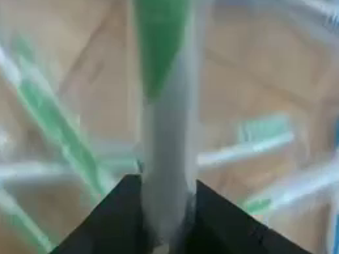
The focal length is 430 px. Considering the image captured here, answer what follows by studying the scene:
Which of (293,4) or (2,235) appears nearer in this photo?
(2,235)

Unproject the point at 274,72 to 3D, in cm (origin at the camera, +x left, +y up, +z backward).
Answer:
(-6.2, 3.3, -26.3)

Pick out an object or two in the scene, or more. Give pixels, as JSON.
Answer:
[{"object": "green toothbrush", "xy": [157, 25]}]

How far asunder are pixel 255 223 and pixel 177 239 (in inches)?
0.72

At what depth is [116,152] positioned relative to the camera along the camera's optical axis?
0.218 metres

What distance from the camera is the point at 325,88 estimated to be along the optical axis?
0.276 m

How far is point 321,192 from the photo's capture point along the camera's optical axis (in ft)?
0.866

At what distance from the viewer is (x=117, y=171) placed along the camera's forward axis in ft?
0.703

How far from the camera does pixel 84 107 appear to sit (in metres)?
0.216

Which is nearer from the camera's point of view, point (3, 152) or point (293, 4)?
point (3, 152)

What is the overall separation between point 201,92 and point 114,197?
16.2 cm

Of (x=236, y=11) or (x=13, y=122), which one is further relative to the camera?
(x=236, y=11)

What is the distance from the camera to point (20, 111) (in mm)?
204

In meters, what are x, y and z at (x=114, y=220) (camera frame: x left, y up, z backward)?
(0.010, -0.017, -0.077)

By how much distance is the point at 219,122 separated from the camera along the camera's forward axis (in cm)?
24.5

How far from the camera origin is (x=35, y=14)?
21.3cm

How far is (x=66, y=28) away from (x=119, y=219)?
0.535 ft

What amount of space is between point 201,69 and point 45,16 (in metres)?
0.092
